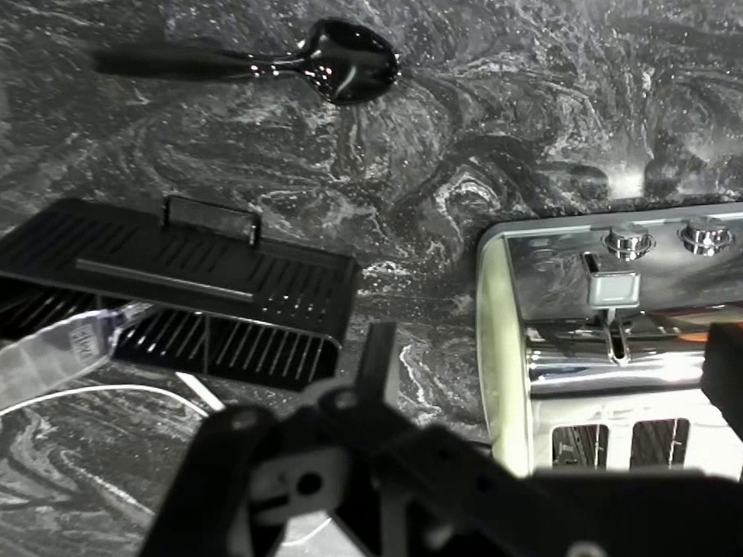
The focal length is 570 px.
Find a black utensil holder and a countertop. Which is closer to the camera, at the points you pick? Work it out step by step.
Black utensil holder: at (175, 271), depth ≈ 41.0 cm
Countertop: at (422, 186), depth ≈ 45.6 cm
Comparison: 41.0 < 45.6
Closer: black utensil holder
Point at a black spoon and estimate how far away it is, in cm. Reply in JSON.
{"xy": [344, 65], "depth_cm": 37.8}
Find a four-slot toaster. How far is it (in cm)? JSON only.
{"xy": [685, 302], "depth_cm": 36.7}
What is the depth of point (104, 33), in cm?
39.8
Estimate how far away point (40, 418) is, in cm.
58.7
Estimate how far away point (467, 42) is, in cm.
40.1
